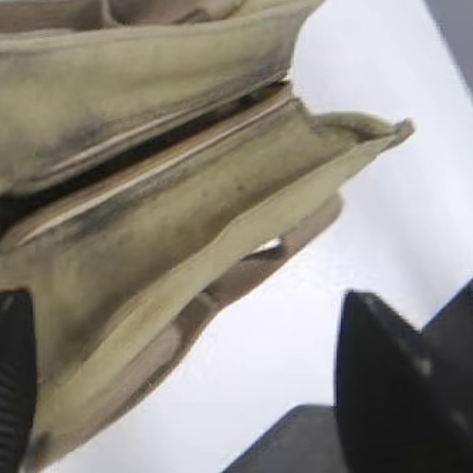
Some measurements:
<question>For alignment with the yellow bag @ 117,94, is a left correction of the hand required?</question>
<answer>Yep</answer>
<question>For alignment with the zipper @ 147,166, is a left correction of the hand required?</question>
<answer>Yep</answer>
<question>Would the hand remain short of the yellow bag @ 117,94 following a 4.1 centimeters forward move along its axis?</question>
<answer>Yep</answer>
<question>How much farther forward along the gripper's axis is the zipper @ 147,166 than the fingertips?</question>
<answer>0.09 meters along the approach axis.</answer>
